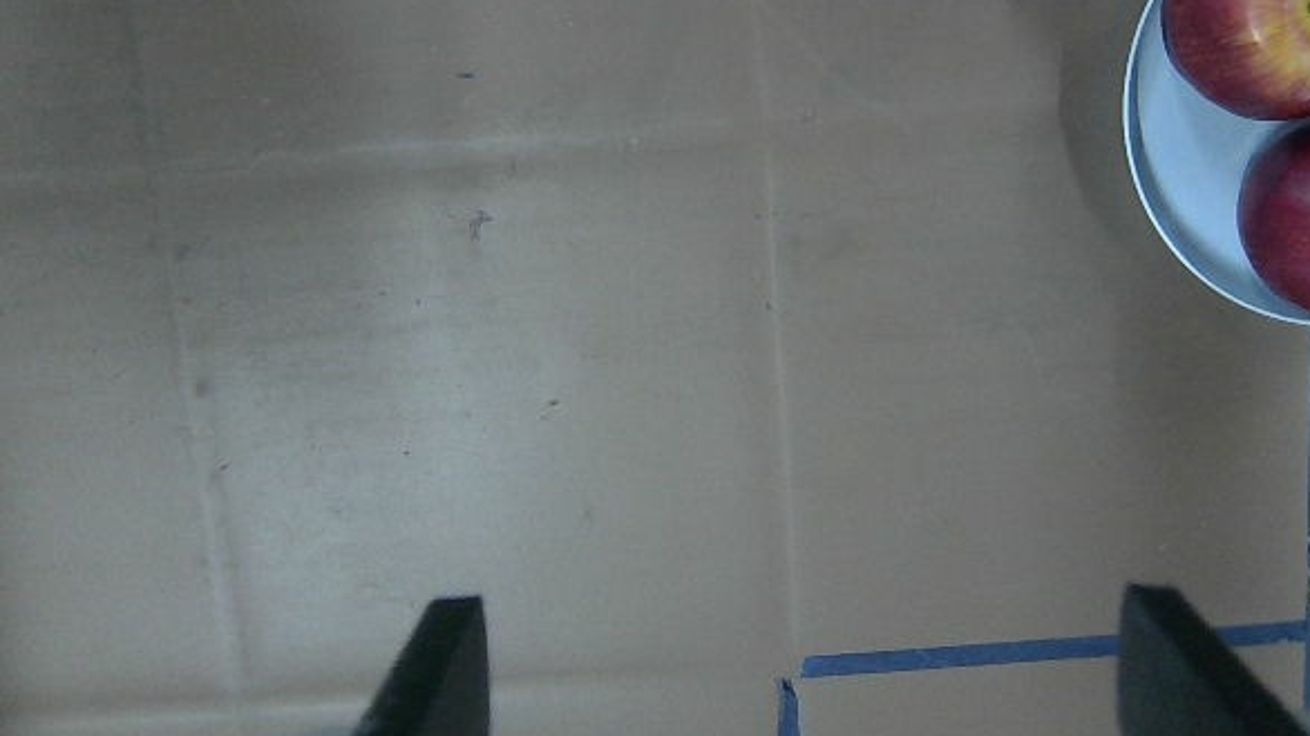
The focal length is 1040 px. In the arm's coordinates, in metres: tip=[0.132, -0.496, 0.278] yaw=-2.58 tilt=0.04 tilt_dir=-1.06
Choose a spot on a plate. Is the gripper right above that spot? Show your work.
Plate: pixel (1190, 151)
Spot straight below the gripper: (749, 329)
Offset right in the picture: about 0.179 m
Offset up in the picture: about 0.070 m
Picture right, in the arm's axes = (cos(yaw), sin(yaw)) = (cos(-2.58), sin(-2.58)) = (-0.846, -0.533)
Picture up, in the arm's axes = (-sin(yaw), cos(yaw)) = (0.533, -0.846)
Move = offset right * picture right + offset up * picture up = 0.179 * (-0.846, -0.533) + 0.070 * (0.533, -0.846) = (-0.114, -0.155) m
New position = tip + move = (0.132, -0.496) + (-0.114, -0.155) = (0.018, -0.651) m
Distance to move = sqrt((-0.114)^2 + (-0.155)^2) = 0.192 m
Lined up (within 0.02 m)? 0.192 >= 0.02, so no
